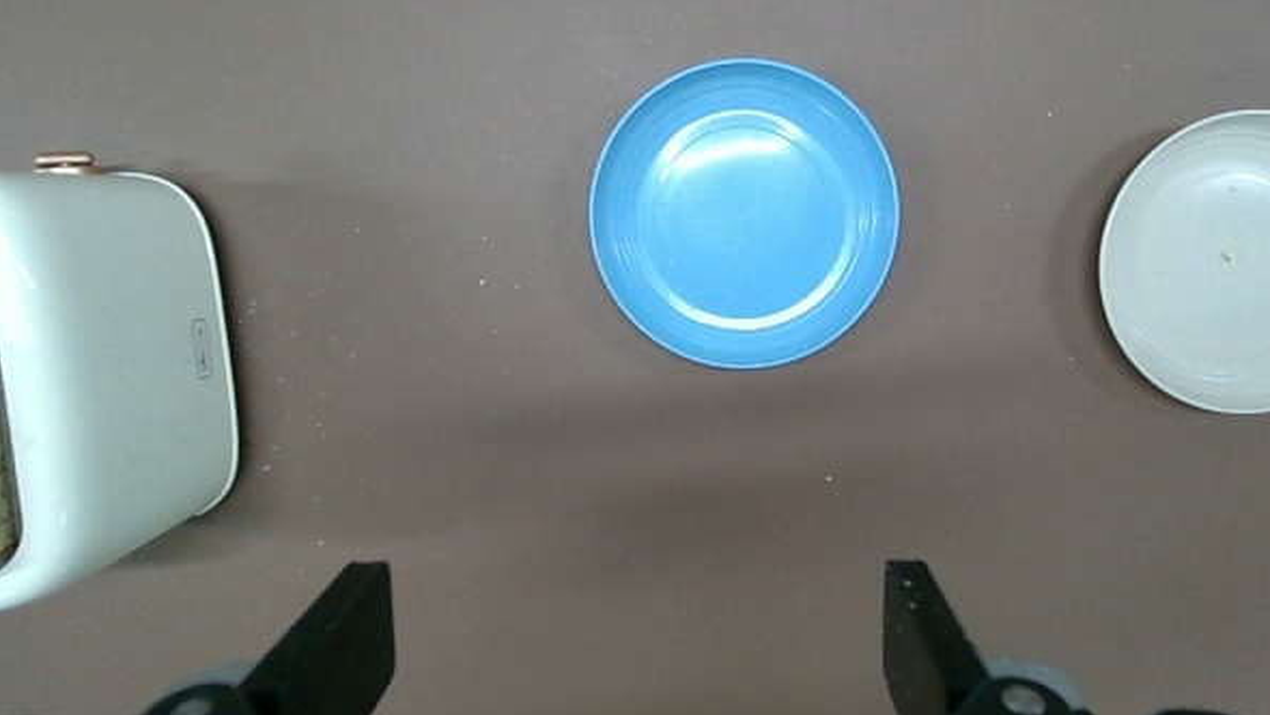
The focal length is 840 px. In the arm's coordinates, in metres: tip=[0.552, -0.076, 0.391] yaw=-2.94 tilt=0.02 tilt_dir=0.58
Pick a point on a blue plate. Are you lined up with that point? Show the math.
Blue plate: at (745, 184)
Going straight down, the gripper lands at: (688, 302)
Offset right in the image ≈ 0.040 m
Offset up in the image ≈ 0.077 m
Image right, in the arm's axes = (cos(yaw), sin(yaw)) = (cos(-2.94), sin(-2.94)) = (-0.980, -0.200)
Image up, in the arm's axes = (-sin(yaw), cos(yaw)) = (0.200, -0.980)
Move = offset right × image right + offset up × image up = 0.040 × (-0.980, -0.200) + 0.077 × (0.200, -0.980) = (-0.024, -0.083) m
Target = tip + move = (0.552, -0.076) + (-0.024, -0.083) = (0.528, -0.159) m
Distance to move = √((-0.024)² + (-0.083)²) = 0.086 m
Lined up (within 0.02 m)? 0.086 ≥ 0.02, so no
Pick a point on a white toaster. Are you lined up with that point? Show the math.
White toaster: at (115, 399)
Going straight down, the gripper lands at: (688, 302)
Offset right in the image ≈ -0.304 m
Offset up in the image ≈ -0.030 m
Image right, in the arm's axes = (cos(yaw), sin(yaw)) = (cos(-2.94), sin(-2.94)) = (-0.980, -0.200)
Image up, in the arm's axes = (-sin(yaw), cos(yaw)) = (0.200, -0.980)
Move = offset right × image right + offset up × image up = -0.304 × (-0.980, -0.200) + (-0.030) × (0.200, -0.980) = (0.292, 0.090) m
Target = tip + move = (0.552, -0.076) + (0.292, 0.090) = (0.844, 0.014) m
Distance to move = √(0.292² + 0.090²) = 0.306 m
Lined up (within 0.02 m)? 0.306 ≥ 0.02, so no
